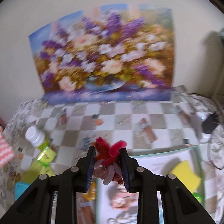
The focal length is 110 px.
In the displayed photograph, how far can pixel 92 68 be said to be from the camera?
374 mm

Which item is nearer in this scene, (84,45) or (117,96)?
(84,45)

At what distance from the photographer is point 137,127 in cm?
34.0

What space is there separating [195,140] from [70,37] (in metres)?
0.580

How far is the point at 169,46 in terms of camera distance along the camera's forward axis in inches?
11.28

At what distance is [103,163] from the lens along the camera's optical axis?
10.3 cm

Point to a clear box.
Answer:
(164,152)

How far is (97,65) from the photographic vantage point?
36.5 centimetres

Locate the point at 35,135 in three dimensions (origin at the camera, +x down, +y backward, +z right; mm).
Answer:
(65, -254, -233)

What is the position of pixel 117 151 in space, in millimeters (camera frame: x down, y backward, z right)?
(39, -101, 6)

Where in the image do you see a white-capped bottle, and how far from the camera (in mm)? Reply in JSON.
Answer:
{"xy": [37, 136], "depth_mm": 262}

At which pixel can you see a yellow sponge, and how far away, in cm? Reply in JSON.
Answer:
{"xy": [185, 175], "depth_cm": 18.4}

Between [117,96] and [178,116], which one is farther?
[117,96]

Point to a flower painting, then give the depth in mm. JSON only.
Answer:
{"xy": [104, 57], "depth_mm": 345}

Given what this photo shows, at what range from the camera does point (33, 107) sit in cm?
51.2

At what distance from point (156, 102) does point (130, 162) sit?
0.376 m

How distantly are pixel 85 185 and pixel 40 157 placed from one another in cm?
29.7

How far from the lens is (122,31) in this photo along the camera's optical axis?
0.285 meters

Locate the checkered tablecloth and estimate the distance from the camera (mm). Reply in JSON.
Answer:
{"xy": [121, 119], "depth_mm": 373}

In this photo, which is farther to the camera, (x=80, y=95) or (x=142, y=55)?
(x=80, y=95)

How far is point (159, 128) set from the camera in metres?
0.328

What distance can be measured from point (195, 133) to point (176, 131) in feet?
0.283
